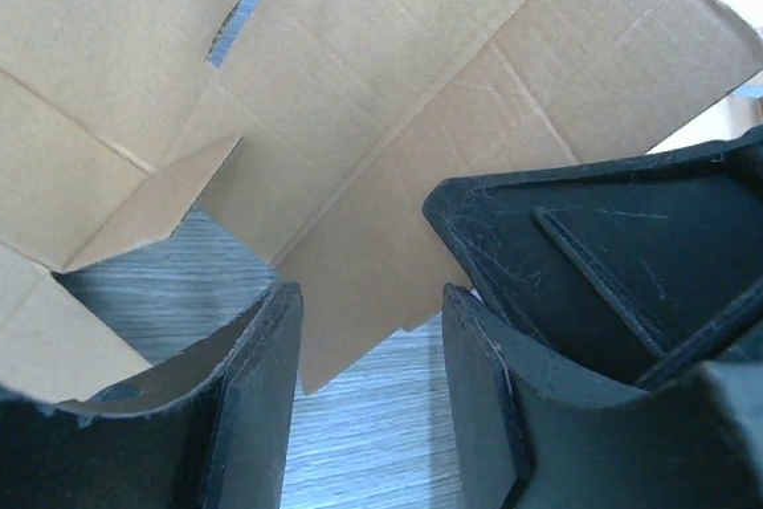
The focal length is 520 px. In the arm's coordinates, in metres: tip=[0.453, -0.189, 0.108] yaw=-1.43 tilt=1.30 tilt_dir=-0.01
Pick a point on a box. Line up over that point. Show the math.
Box: at (451, 45)
Spot straight below the gripper: (272, 345)
Gap right in the picture ≈ 0.010 m
Gap up in the picture ≈ 0.071 m
Picture right, in the arm's axes = (cos(yaw), sin(yaw)) = (cos(-1.43), sin(-1.43)) = (0.140, -0.990)
Picture up, in the arm's axes = (-sin(yaw), cos(yaw)) = (0.990, 0.140)
Move = gap right × picture right + gap up × picture up = 0.010 × (0.140, -0.990) + 0.071 × (0.990, 0.140) = (0.072, 0.000) m
New position = tip + move = (0.453, -0.189) + (0.072, 0.000) = (0.525, -0.189) m
Distance to move = √(0.072² + 0.000²) = 0.072 m
Lined up to begin with (within 0.02 m)? 0.072 ≥ 0.02, so no
